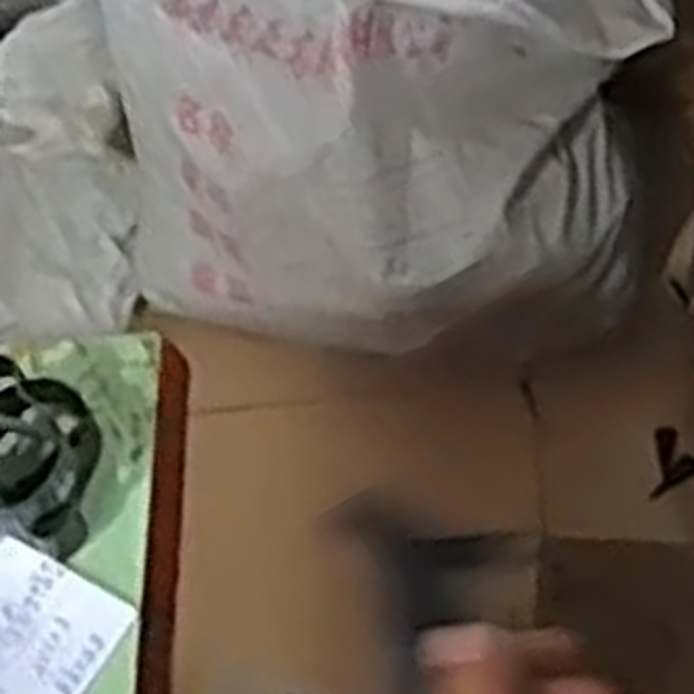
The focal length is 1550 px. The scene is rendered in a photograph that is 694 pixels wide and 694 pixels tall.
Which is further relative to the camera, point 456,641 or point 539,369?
point 539,369

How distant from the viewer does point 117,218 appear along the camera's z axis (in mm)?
1878

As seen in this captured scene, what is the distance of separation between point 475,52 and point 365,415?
17.13 inches

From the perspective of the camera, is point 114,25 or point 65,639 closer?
point 65,639

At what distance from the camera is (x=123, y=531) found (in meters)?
0.927

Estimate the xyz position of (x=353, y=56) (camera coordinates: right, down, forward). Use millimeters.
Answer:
(6, -283, 1502)

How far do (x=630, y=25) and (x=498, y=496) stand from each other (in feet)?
1.773

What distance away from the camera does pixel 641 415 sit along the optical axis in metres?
1.740

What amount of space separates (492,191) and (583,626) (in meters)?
0.451

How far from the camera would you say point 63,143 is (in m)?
1.706

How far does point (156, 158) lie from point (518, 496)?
552 millimetres

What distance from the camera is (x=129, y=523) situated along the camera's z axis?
3.045ft

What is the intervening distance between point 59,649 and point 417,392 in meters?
0.889

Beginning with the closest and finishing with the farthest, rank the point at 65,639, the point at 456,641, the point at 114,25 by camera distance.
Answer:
the point at 456,641, the point at 65,639, the point at 114,25

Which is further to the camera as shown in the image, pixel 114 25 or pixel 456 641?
pixel 114 25

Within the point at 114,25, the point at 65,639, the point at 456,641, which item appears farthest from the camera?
the point at 114,25

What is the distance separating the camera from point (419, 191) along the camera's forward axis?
1.609 m

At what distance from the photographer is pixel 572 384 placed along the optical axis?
69.02 inches

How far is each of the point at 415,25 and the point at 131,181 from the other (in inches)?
18.31

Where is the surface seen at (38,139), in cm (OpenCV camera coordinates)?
(-33.8, -22.7, 169.1)

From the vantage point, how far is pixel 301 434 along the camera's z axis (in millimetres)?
1813

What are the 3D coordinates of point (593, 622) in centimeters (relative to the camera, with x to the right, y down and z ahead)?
(24.0, 26.7, 151.5)

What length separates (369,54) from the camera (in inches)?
59.90
